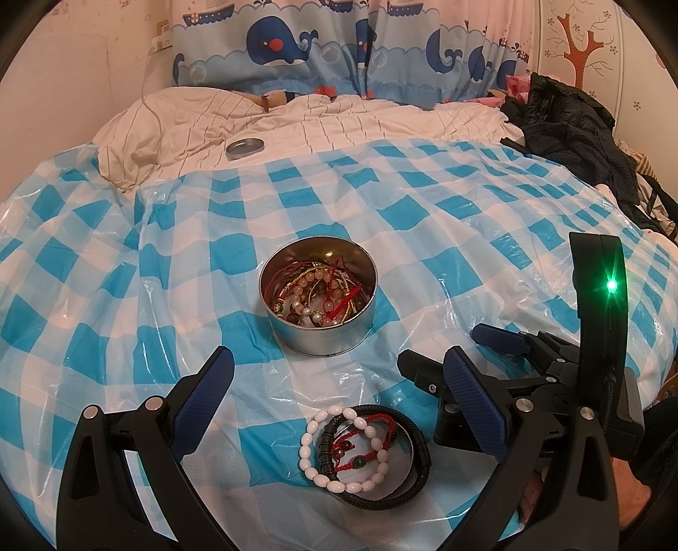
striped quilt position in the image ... (x=339, y=123)
